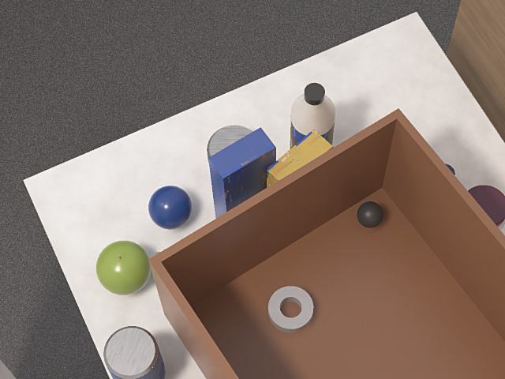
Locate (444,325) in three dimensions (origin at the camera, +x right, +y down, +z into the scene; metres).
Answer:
(0.280, 0.198, 1.531)

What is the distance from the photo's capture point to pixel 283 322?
59.74 inches

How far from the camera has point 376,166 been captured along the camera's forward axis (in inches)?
60.60

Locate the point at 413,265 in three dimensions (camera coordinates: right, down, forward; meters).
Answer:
(0.240, 0.114, 1.572)

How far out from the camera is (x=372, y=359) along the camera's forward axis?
1.511m

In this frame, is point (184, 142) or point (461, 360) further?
point (184, 142)

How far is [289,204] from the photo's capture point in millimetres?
1451

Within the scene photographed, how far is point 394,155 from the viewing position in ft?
4.967

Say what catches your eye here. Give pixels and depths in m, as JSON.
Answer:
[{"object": "box", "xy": [241, 170], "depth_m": 1.430}]

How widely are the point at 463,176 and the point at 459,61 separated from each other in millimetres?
383

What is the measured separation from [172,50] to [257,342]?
4.645 feet

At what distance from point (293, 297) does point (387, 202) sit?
0.715 feet

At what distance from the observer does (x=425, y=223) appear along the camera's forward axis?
154.5 cm

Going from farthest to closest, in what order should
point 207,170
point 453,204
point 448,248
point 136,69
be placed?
point 136,69
point 207,170
point 448,248
point 453,204

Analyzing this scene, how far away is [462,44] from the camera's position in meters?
1.904

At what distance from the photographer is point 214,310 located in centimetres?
154.7

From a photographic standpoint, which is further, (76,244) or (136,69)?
(136,69)

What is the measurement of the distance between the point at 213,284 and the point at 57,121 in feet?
4.252
